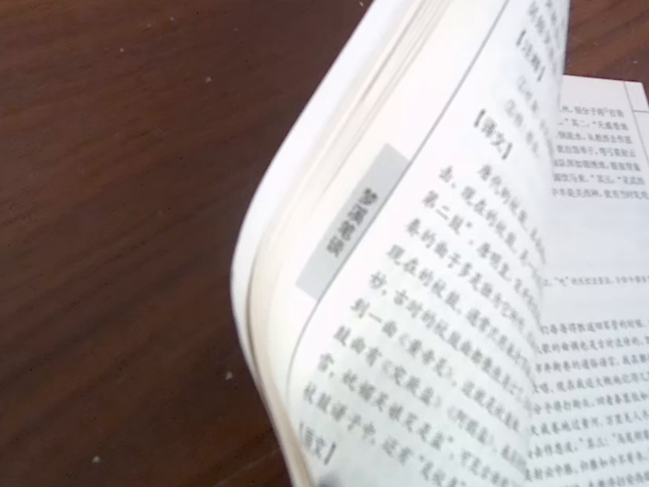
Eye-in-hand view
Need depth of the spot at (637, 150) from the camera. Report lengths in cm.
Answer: 21.6cm
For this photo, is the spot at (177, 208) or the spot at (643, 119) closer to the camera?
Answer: the spot at (177, 208)
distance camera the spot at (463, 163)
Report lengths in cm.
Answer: 11.4cm
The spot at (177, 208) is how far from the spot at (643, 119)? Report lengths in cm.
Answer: 19.7cm
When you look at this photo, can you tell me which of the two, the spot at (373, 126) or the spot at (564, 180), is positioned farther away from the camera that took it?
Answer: the spot at (564, 180)
